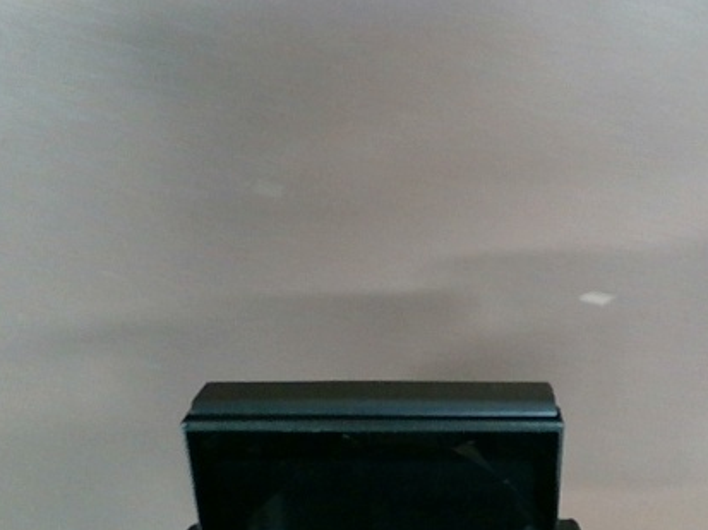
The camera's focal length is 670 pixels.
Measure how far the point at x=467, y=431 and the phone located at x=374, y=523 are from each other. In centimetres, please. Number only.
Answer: 2.7
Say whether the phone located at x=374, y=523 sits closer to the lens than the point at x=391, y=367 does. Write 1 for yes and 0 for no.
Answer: 1
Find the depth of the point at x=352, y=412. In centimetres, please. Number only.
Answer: 12.2
